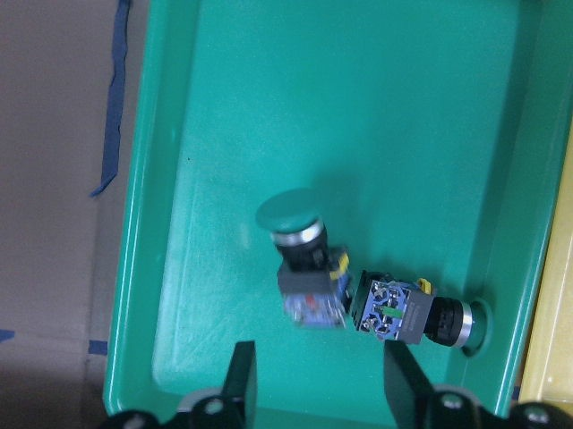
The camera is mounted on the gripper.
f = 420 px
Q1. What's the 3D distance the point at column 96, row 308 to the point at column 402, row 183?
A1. 21.8 centimeters

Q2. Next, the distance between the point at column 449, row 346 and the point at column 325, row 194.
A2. 12.1 centimeters

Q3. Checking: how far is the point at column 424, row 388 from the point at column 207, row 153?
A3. 19.2 centimeters

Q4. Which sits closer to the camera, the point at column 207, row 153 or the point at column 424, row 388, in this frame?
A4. The point at column 424, row 388

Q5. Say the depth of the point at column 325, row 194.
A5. 26.8 centimeters

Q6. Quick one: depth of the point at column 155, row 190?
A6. 25.4 centimeters

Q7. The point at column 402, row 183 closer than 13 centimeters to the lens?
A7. No

